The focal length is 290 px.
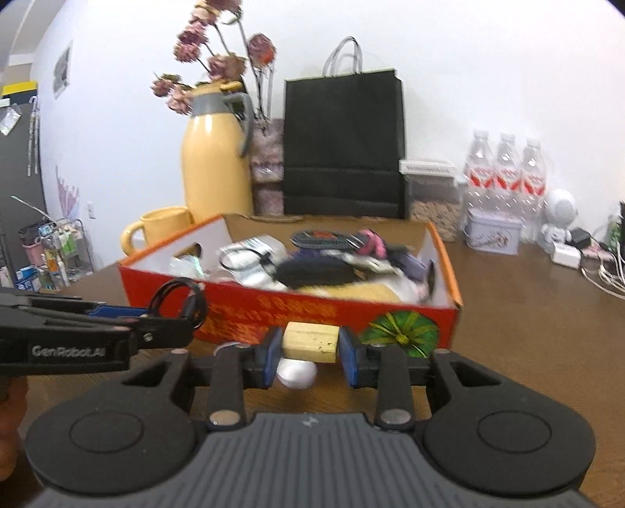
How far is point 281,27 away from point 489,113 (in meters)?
0.552

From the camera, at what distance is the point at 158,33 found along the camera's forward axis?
0.727 metres

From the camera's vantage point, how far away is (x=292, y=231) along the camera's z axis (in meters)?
0.438

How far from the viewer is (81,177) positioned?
4.075 ft

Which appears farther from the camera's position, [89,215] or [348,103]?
[89,215]

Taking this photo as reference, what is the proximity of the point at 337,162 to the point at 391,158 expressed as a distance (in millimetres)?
112

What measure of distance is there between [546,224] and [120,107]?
152.6 centimetres

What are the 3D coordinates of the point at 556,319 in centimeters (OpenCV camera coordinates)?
(29.5, 7.0, 25.4)

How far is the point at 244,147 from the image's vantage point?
0.495 m

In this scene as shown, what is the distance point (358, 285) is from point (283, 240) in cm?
22.8

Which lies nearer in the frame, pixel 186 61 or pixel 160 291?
pixel 160 291

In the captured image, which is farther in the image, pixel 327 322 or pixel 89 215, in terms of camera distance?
pixel 89 215

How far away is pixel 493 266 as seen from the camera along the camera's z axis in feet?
1.324

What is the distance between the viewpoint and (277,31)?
1.925 feet

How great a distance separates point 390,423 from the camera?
5.4 centimetres

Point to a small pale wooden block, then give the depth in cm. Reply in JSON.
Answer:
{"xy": [311, 344], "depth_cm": 13.1}

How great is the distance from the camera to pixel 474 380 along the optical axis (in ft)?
0.235

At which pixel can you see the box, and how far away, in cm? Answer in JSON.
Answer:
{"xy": [273, 313], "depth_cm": 22.0}

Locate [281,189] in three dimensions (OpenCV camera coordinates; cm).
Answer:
(-6.9, -16.4, 65.1)
